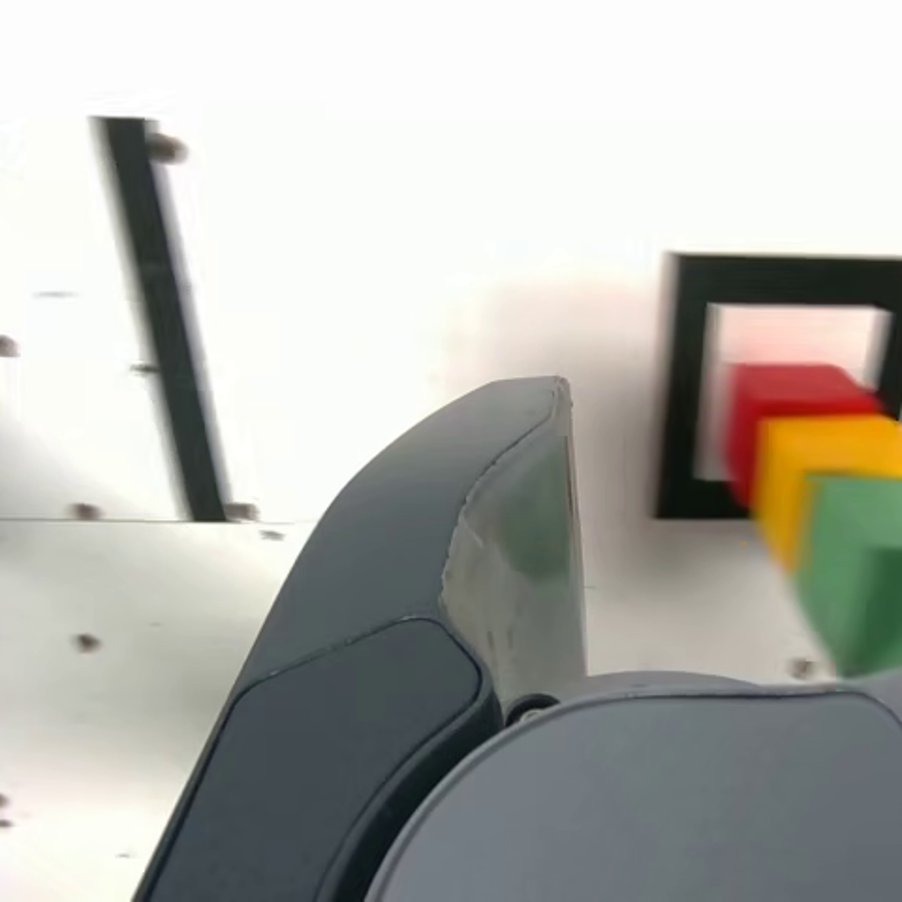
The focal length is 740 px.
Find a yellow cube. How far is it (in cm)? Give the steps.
Position in the image: (797, 446)
Edges: (754, 511), (895, 422)
Size in pixels = sqrt((895 - 754)^2 + (511 - 422)^2) = 167 px
Actual size ≈ 5.3 cm
Distance from the camera = focal length * actual size / size in pixels = 740 * 5.3 / 167 = 23.5 cm
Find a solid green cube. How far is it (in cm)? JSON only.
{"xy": [880, 562], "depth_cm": 17.3}
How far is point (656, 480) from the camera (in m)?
0.292
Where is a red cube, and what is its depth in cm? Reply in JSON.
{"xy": [767, 389], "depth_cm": 24.8}
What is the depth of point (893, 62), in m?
0.233
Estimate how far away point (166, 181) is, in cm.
24.4
